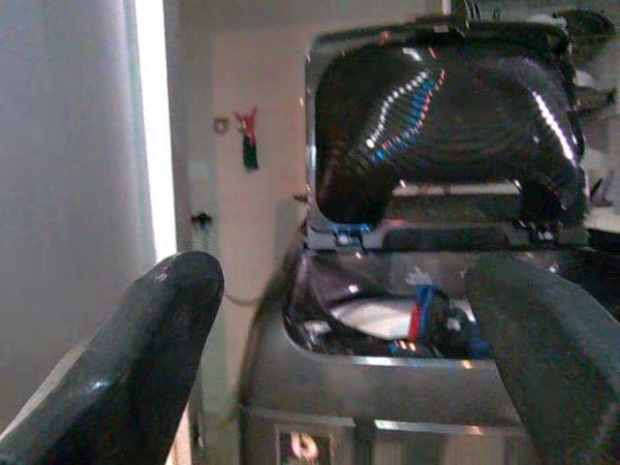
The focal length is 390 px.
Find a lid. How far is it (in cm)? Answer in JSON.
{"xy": [422, 107], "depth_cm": 62.0}
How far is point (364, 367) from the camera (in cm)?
31.7
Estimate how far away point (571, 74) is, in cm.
63.6
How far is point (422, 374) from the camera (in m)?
0.309
